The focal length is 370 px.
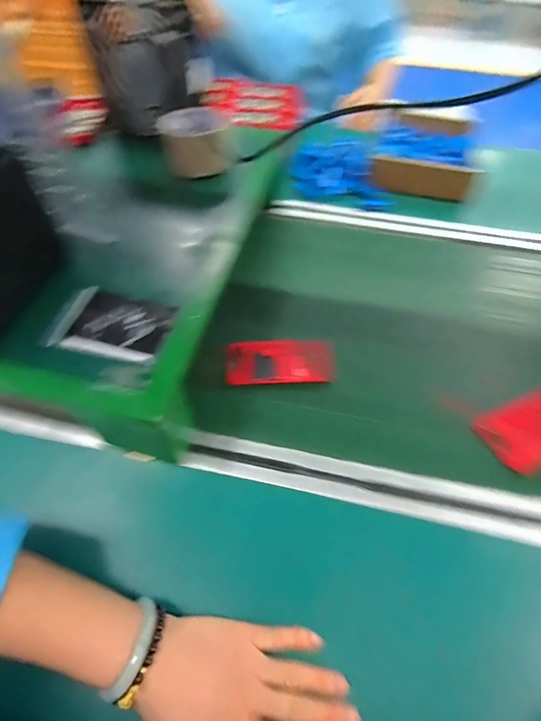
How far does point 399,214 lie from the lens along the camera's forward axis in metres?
0.659

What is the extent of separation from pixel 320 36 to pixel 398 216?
52.8 cm

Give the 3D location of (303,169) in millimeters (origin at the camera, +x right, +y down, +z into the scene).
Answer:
(60, -346, 673)

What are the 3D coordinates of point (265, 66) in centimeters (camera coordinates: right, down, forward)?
(-1.0, -67.7, 85.6)

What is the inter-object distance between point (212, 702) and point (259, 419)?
10.00 inches

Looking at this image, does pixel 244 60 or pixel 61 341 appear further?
pixel 244 60

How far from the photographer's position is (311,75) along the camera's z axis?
2.993 ft

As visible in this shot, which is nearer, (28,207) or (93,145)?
(28,207)

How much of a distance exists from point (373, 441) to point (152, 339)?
0.942 feet

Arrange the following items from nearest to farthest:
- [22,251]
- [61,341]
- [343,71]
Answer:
[61,341] → [22,251] → [343,71]

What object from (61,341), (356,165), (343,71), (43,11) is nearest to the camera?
(61,341)

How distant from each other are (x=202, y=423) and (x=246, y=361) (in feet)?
0.304

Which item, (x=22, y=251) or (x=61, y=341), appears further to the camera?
(x=22, y=251)

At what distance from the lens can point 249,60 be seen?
83.1 cm

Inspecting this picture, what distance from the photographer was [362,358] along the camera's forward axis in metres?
0.584

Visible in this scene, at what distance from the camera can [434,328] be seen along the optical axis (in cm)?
55.3

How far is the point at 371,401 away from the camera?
0.468m

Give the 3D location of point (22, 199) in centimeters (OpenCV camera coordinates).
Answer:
(-24.1, -15.6, 36.0)

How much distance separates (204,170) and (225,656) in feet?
1.690

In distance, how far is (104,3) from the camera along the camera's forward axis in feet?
1.525

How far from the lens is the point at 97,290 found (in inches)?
14.70

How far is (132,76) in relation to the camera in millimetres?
493

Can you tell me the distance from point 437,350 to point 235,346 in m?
0.300
